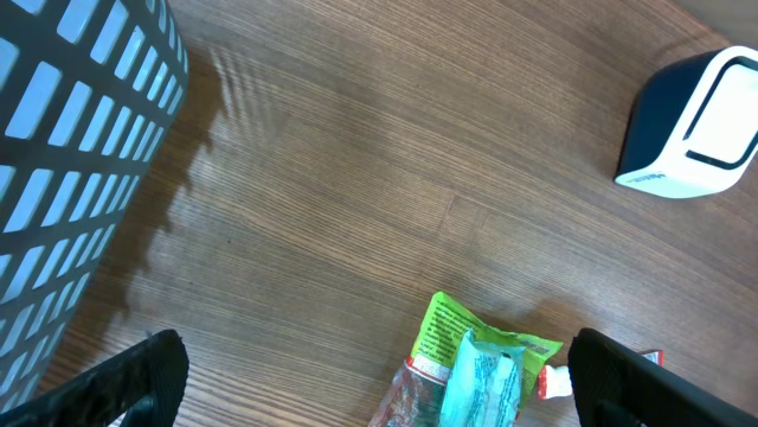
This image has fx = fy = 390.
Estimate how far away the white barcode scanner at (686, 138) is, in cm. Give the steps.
Real size ≈ 12.5 cm
Opposite edges: (686, 59), (686, 197)
Size in pixels = 197 - 59 = 138 px
Distance = focal length · real size / size in pixels = 390 · 12.5 / 138 = 35.3 cm
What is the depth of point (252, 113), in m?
0.319
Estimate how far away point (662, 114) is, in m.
0.340
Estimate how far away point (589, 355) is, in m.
0.087
